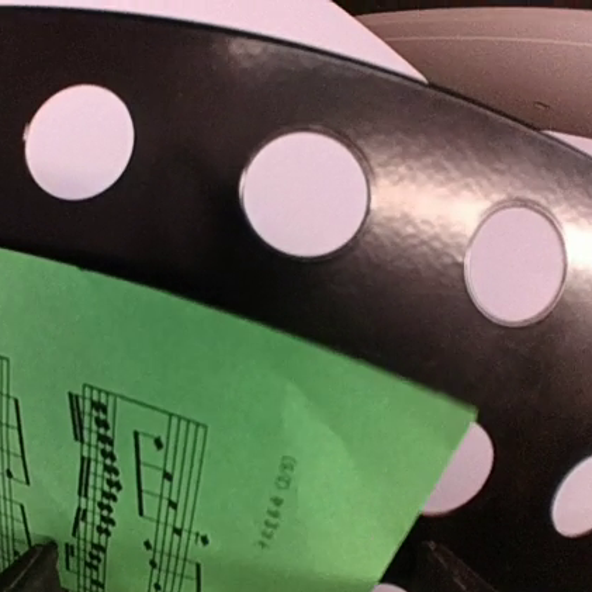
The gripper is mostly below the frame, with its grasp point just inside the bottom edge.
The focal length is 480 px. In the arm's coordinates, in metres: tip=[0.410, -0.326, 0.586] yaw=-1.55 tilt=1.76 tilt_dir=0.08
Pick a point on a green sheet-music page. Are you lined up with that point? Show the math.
Green sheet-music page: at (228, 477)
Going straight down, the gripper lands at: (236, 574)
Gap right in the picture ≈ -0.008 m
Gap up in the picture ≈ -0.003 m
Picture right, in the arm's axes = (cos(yaw), sin(yaw)) = (cos(-1.55), sin(-1.55)) = (0.021, -1.000)
Picture up, in the arm's axes = (-sin(yaw), cos(yaw)) = (1.000, 0.021)
Move = gap right · picture right + gap up · picture up = -0.008 · (0.021, -1.000) + (-0.003) · (1.000, 0.021) = (-0.003, 0.008) m
New position = tip + move = (0.410, -0.326) + (-0.003, 0.008) = (0.407, -0.318) m
Length of the move = √((-0.003)² + 0.008²) = 0.009 m
Lined up (within 0.02 m)? 0.009 < 0.02, so yes
